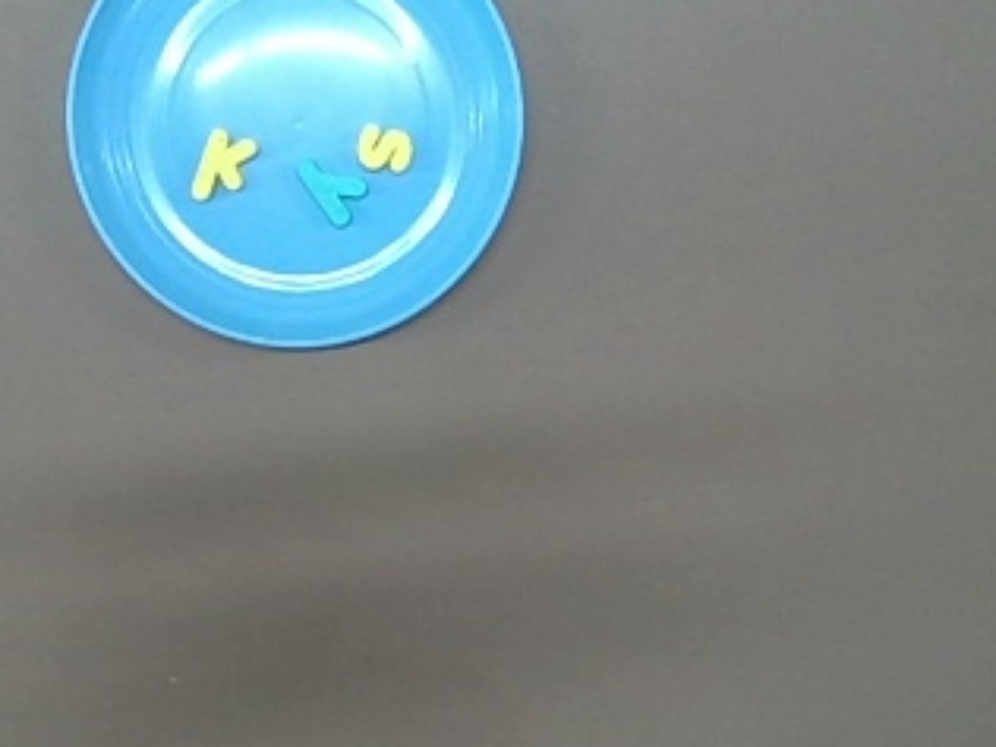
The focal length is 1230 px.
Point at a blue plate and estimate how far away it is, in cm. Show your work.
Location: (294, 102)
Opposite edges: (67, 116), (521, 116)
Span in pixels = 521 - 67 = 454 px
Real span ≈ 19.8 cm
Depth = focal length * real span / span in pixels = 1230 * 19.8 / 454 = 53.6 cm
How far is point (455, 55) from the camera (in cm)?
53.9
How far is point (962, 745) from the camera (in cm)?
59.4
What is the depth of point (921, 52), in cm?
55.1
